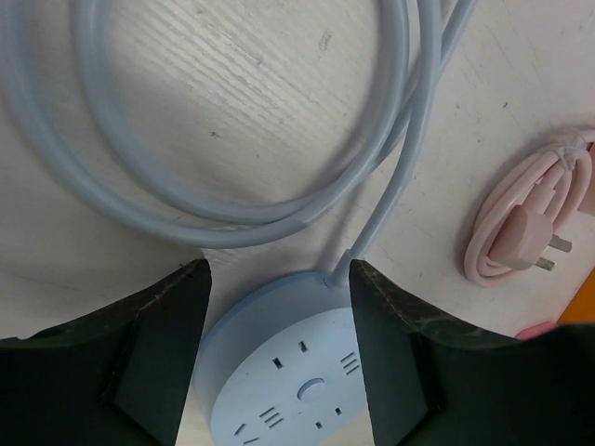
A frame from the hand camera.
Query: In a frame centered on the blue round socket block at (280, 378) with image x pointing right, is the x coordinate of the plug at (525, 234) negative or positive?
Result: Positive
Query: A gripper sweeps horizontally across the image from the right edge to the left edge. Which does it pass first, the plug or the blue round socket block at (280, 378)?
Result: The plug
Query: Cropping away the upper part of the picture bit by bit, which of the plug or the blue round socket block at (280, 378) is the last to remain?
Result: The blue round socket block
